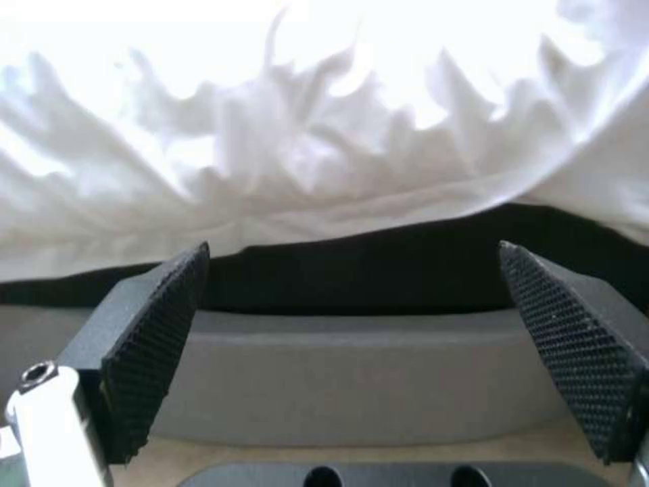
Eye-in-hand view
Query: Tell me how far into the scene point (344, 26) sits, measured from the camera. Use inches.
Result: The camera is 11.8 inches from point (344, 26).
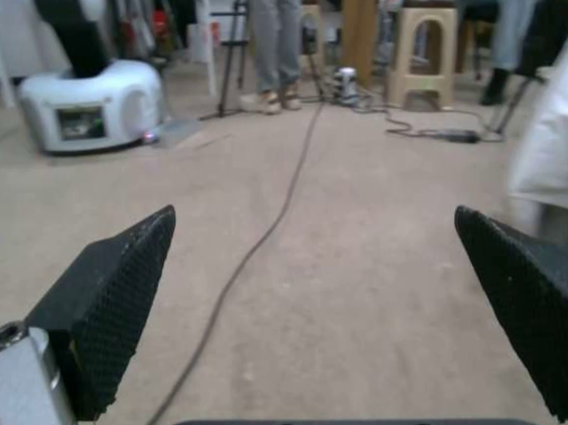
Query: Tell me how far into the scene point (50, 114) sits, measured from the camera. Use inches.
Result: The camera is 49.6 inches from point (50, 114).
